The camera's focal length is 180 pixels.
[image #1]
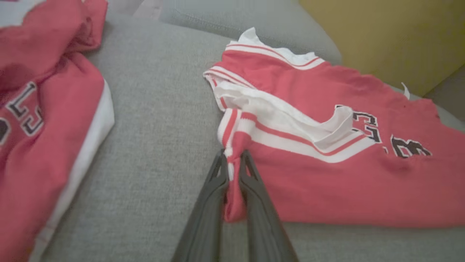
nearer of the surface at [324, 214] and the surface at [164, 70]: the surface at [324, 214]
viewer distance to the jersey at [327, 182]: 0.14 m
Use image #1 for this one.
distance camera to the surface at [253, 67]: 0.22 m
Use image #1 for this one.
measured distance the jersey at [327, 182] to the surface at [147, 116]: 0.15 m
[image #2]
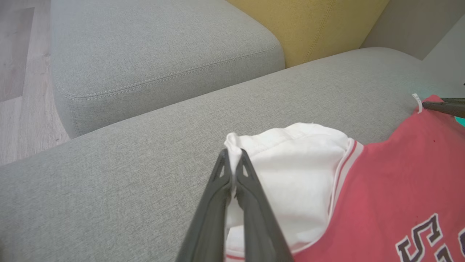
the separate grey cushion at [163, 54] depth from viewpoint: 0.36 m
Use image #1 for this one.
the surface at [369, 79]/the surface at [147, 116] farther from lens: the surface at [369, 79]
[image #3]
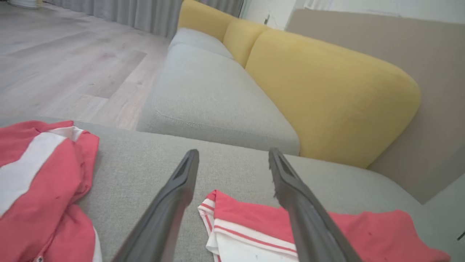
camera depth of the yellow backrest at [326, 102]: 0.65 m
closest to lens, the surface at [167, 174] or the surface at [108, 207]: the surface at [108, 207]
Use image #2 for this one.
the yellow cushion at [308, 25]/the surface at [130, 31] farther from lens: the yellow cushion at [308, 25]
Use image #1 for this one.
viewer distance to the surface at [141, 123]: 0.13 m
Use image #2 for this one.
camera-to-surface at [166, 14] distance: 0.44 m
